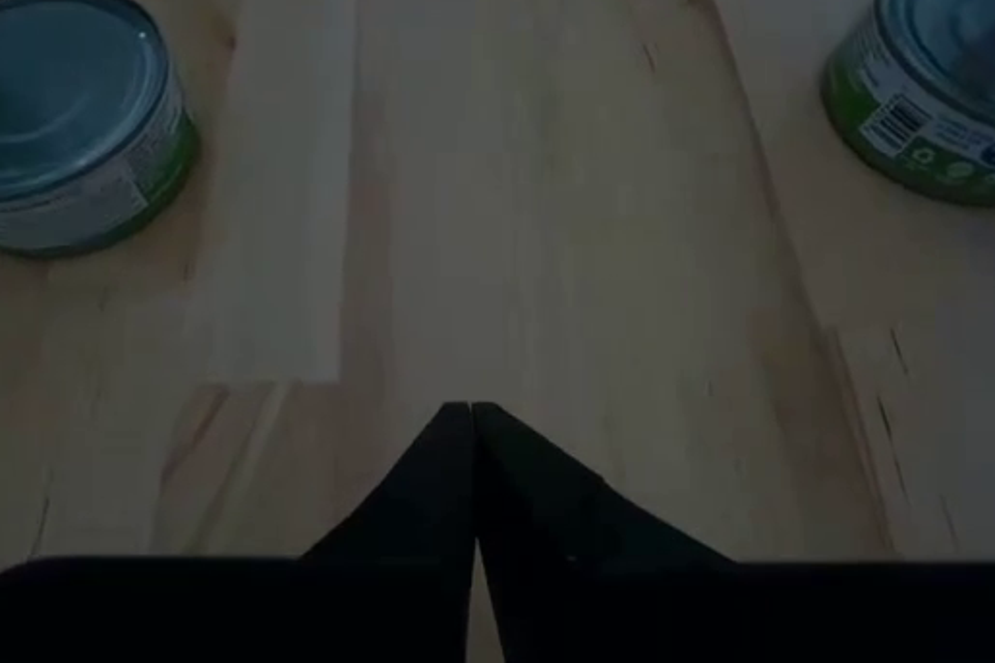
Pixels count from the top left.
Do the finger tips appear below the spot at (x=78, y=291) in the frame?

Yes.

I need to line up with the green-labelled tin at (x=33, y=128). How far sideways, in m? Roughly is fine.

Left by 0.12 m.

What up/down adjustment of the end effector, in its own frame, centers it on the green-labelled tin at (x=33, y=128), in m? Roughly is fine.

Up by 0.04 m.

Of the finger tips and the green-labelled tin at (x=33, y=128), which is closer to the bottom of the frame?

The finger tips.

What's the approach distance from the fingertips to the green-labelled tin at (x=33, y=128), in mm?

About 90 mm.

